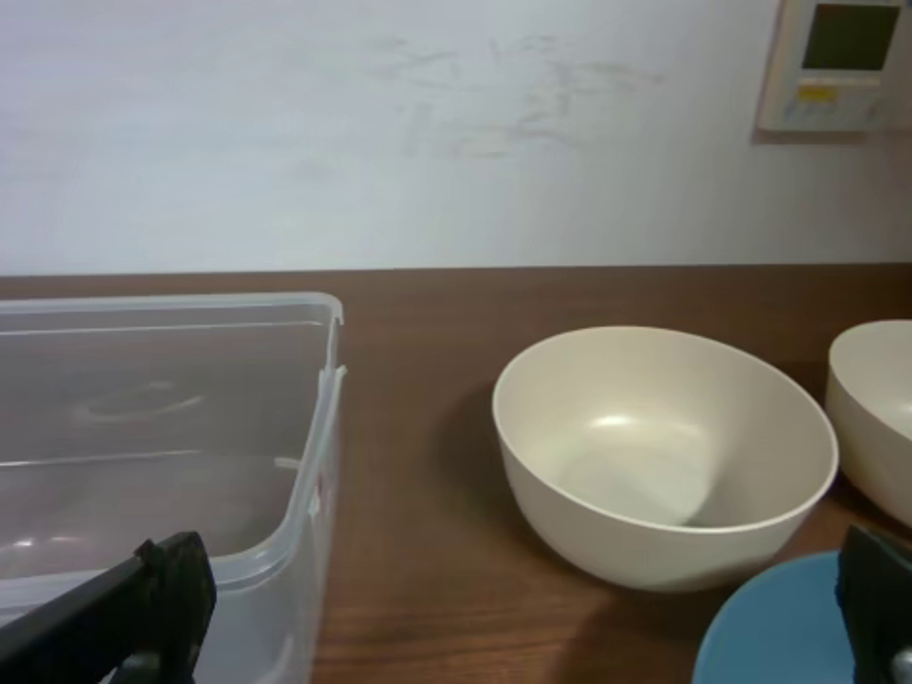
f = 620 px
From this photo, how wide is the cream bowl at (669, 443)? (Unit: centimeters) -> 15.0 cm
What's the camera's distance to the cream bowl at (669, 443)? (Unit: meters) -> 0.385 m
